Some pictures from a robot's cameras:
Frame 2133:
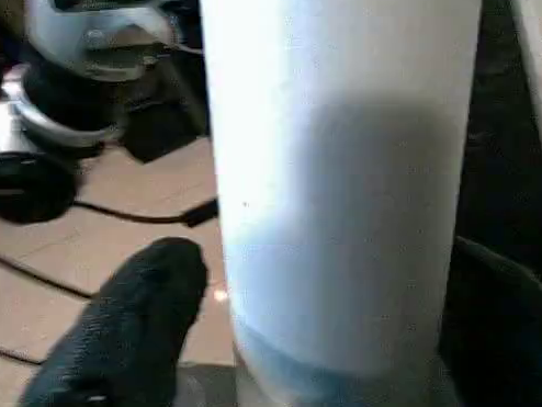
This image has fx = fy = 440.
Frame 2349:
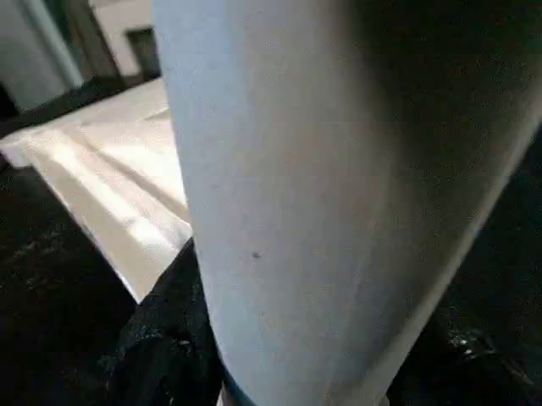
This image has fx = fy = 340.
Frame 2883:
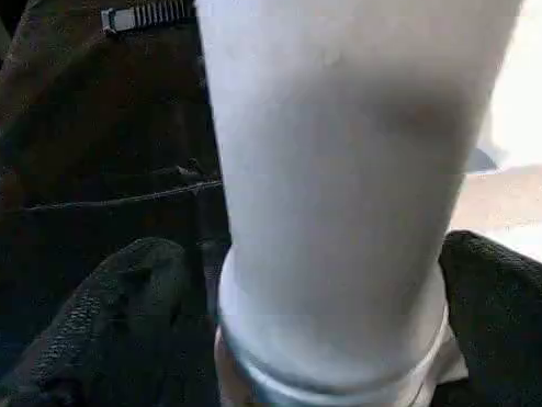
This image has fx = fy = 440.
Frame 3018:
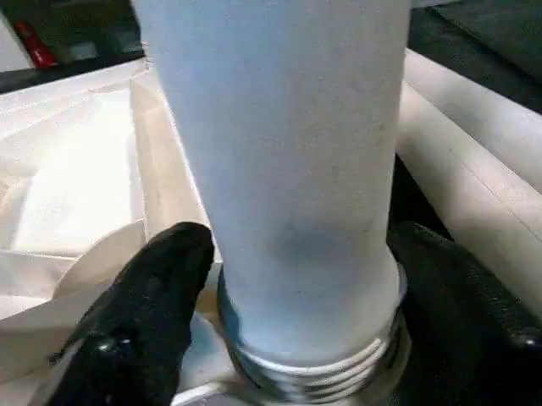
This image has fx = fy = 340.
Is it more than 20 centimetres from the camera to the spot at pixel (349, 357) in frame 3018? no
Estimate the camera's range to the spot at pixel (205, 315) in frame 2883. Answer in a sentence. The spot at pixel (205, 315) in frame 2883 sits about 16.8 centimetres away.
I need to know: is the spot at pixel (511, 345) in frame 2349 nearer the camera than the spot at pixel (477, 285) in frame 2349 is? yes
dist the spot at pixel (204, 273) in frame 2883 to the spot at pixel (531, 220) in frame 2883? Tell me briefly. Around 13.8 centimetres.
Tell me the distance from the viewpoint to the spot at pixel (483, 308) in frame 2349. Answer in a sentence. The camera is 19.7 centimetres from the spot at pixel (483, 308) in frame 2349.
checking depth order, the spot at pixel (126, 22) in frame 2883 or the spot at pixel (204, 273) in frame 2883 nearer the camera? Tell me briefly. the spot at pixel (204, 273) in frame 2883
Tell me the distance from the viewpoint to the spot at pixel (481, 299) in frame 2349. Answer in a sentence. I'd say 20.2 centimetres.
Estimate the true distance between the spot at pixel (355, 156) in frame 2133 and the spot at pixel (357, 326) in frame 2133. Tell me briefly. ~2.8 centimetres
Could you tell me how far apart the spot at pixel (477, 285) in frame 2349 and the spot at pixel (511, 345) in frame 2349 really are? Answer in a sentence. I get 4.1 centimetres.
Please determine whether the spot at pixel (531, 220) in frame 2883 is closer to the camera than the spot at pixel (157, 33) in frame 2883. yes
